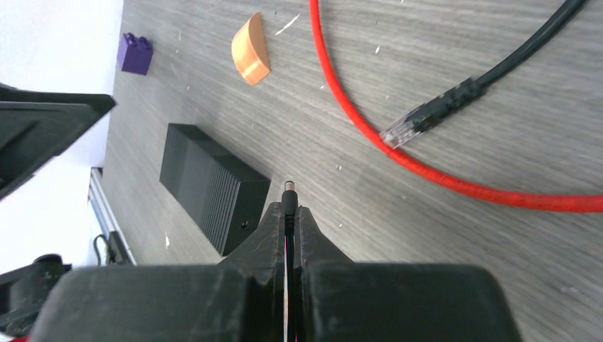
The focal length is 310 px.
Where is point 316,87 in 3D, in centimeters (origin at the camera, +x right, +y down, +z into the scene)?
(1.2, -5.8, 20.3)

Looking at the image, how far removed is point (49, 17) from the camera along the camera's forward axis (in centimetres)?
50.7

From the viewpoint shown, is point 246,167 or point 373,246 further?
point 246,167

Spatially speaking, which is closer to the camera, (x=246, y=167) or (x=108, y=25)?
(x=246, y=167)

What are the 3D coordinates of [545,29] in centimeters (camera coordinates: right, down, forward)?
(9.3, -5.5, 11.5)

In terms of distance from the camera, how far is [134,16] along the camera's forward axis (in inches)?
18.10

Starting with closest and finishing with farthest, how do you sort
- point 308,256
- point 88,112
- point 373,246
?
point 308,256 → point 373,246 → point 88,112

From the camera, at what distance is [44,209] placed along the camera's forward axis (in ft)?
2.122

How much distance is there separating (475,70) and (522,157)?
4.3 cm

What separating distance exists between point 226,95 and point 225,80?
0.015 metres

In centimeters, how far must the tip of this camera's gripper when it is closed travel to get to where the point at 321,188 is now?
5.5

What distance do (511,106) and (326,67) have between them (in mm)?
101

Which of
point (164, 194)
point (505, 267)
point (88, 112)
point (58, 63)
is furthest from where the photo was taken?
point (58, 63)

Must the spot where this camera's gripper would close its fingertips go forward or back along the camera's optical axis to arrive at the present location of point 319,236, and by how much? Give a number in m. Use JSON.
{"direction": "back", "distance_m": 0.049}

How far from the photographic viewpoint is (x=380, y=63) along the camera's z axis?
16.9 centimetres

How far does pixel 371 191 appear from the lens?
17.4 cm

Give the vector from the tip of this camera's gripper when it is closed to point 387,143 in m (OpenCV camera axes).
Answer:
(0.047, -0.033, 0.002)

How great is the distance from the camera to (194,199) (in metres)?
0.271

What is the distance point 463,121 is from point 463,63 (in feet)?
0.087

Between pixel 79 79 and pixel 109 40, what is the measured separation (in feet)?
0.298

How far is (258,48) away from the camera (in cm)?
23.3

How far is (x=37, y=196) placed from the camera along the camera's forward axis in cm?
62.9

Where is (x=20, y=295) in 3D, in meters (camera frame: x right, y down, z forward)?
(-0.342, 0.148, 0.375)

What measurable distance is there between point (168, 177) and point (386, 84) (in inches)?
9.39

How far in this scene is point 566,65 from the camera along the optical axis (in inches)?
4.48

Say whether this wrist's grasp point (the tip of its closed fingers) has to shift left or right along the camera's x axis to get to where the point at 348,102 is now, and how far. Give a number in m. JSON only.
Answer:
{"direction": "right", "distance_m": 0.032}

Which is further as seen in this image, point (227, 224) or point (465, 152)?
point (227, 224)
